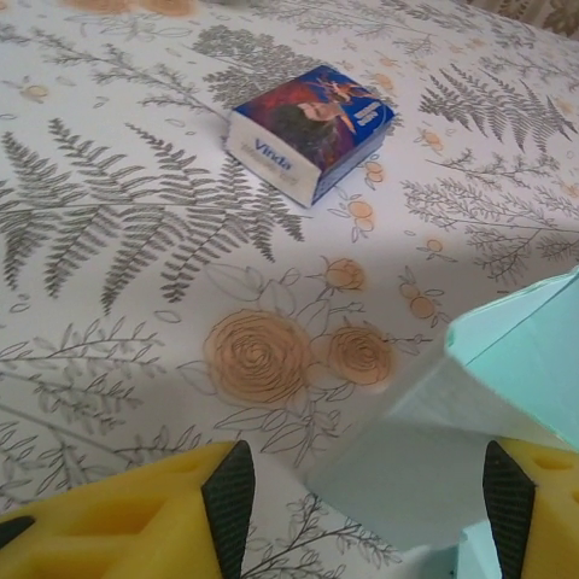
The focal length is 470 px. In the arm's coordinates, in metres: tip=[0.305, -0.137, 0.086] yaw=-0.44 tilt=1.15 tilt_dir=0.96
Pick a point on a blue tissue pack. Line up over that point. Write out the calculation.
Blue tissue pack: pixel (311, 130)
Where the gripper would land: (287, 533)
Error right in the image ≈ -0.013 m, ignoring height (the point only appears right of the landing spot because of the viewpoint)
Error up in the image ≈ 0.161 m
Image right, in the arm's axes = (cos(yaw), sin(yaw)) = (cos(-0.44), sin(-0.44)) = (0.905, -0.426)
Image up, in the arm's axes = (-sin(yaw), cos(yaw)) = (0.426, 0.905)
Move = error right × image right + error up × image up = -0.013 × (0.905, -0.426) + 0.161 × (0.426, 0.905) = (0.057, 0.151) m
Target = tip + move = (0.305, -0.137) + (0.057, 0.151) = (0.362, 0.014) m
Length of the move = √(0.057² + 0.151²) = 0.161 m
Lined up before the move (within 0.02 m)? 0.161 ≥ 0.02, so no
